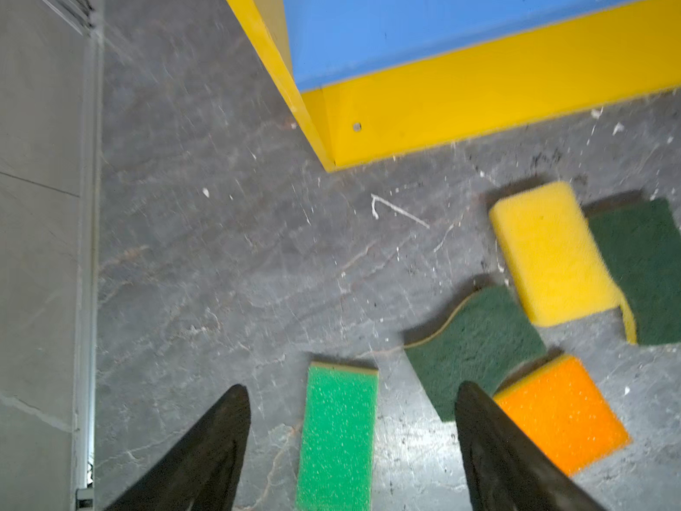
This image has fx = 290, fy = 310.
Taking image rows numbered from the top, is the row of the plain yellow rectangular foam sponge near column 565, row 286 minus the row of the bright green sponge near column 340, row 407 positive or negative?
(1) positive
(2) negative
2

Is the bright green sponge near column 340, row 407's center x pixel coordinate greater than the plain yellow rectangular foam sponge near column 565, row 286's?
(1) no
(2) yes
1

If I drag the bright green sponge near column 340, row 407 straight toward the plain yellow rectangular foam sponge near column 565, row 286, which way does it move in the image, right or left?
(1) right
(2) left
1

A person stands in front of the camera, facing it. Which of their hands, left or right, is nearer to the orange sponge near column 554, row 403?
(1) right
(2) left
2

Suppose a robot must pull the orange sponge near column 554, row 403, not push it, so it lines up with the image centre. Which side of the orange sponge near column 554, row 403 should the gripper hold, left or right?
(1) left
(2) right
1

